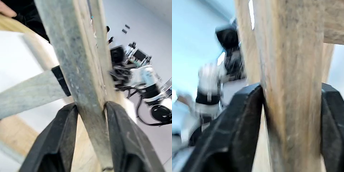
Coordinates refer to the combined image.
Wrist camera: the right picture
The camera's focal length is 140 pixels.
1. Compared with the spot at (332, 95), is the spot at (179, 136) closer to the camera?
No
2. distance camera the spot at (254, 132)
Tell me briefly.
About 75 millimeters from the camera.
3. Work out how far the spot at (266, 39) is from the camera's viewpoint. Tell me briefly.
Somewhere near 66 millimeters.
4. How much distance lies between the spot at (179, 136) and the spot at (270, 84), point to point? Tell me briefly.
The distance is about 414 millimeters.
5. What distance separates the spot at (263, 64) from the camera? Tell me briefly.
74 millimeters, roughly.
